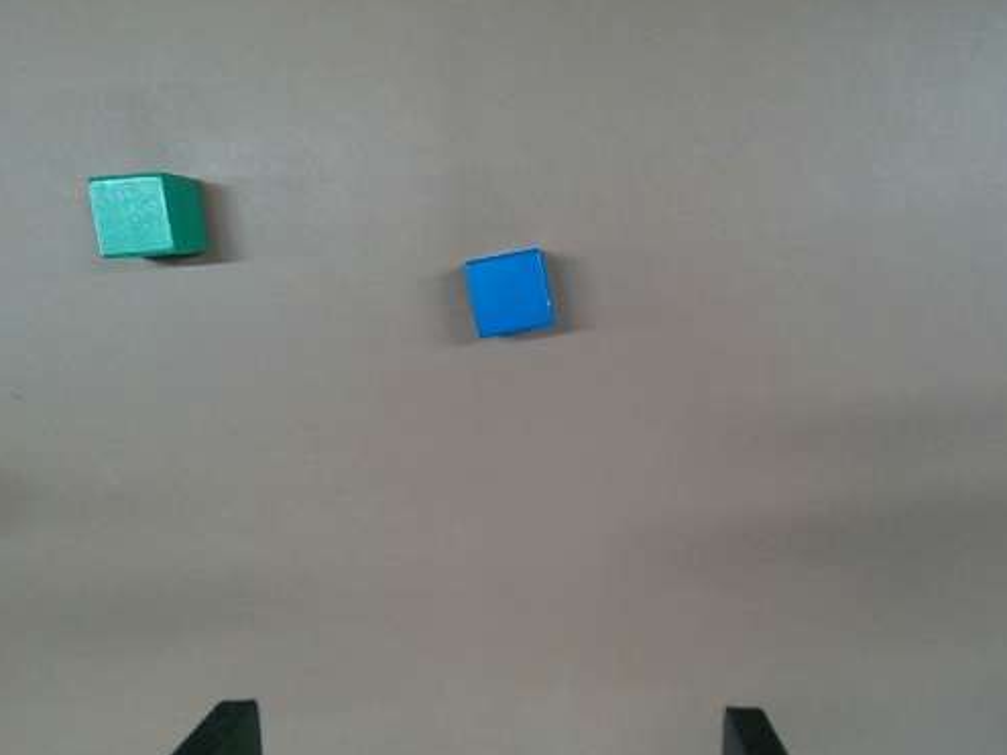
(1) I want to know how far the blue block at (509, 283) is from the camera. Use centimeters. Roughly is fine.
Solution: 51cm
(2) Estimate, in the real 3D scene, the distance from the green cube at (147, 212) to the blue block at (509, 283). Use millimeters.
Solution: 233mm
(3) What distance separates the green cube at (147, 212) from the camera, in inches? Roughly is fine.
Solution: 19in
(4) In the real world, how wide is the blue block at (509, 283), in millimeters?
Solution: 51mm
